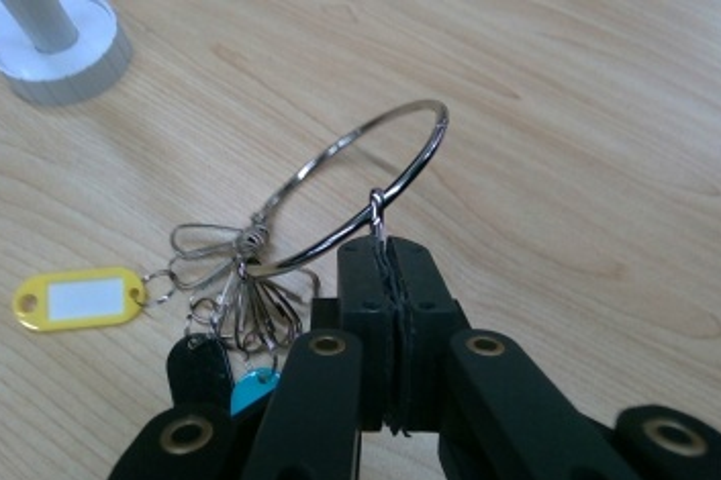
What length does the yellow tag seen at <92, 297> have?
4.9 centimetres
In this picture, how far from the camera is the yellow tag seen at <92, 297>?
16.8 centimetres
